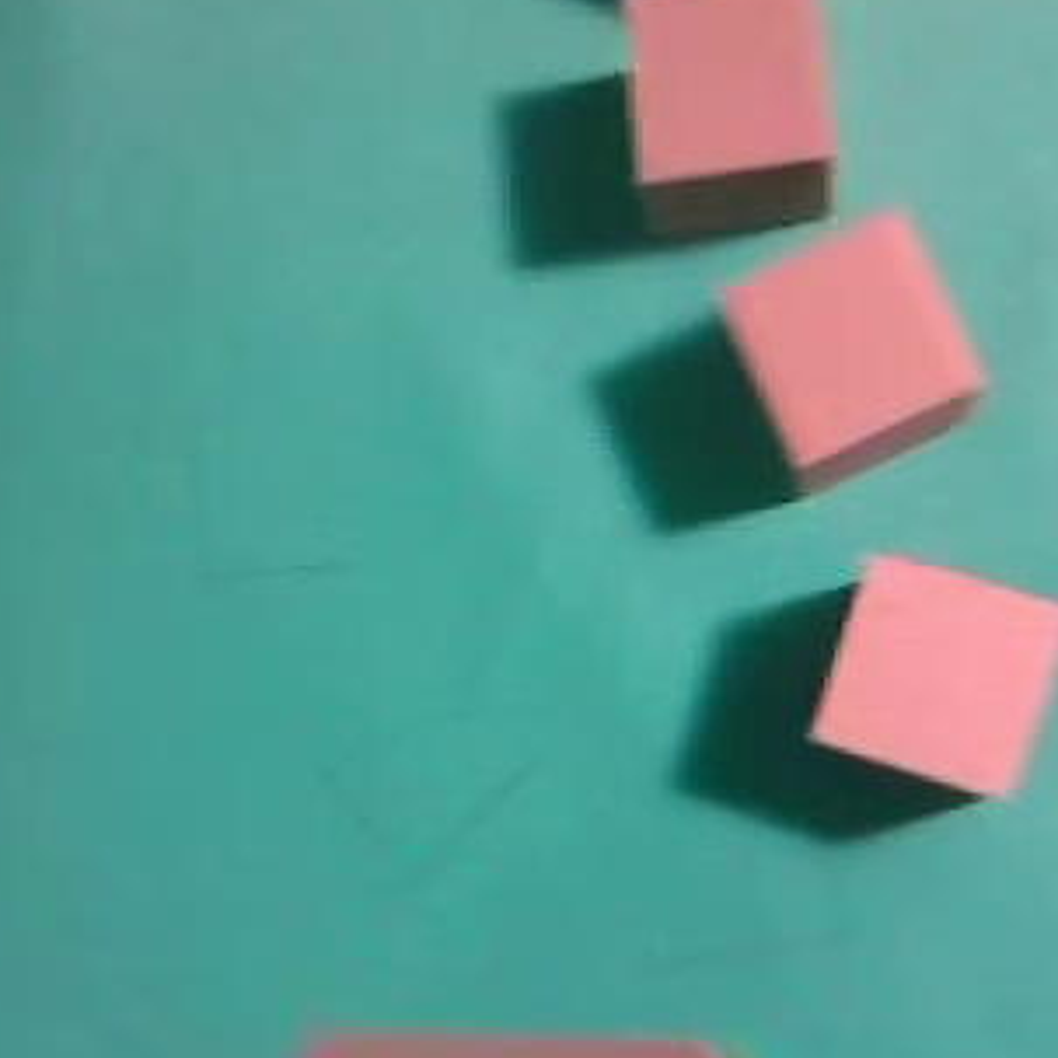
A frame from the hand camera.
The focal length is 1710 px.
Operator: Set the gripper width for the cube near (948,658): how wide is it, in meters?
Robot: around 0.031 meters
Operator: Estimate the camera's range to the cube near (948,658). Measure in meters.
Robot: around 0.254 meters
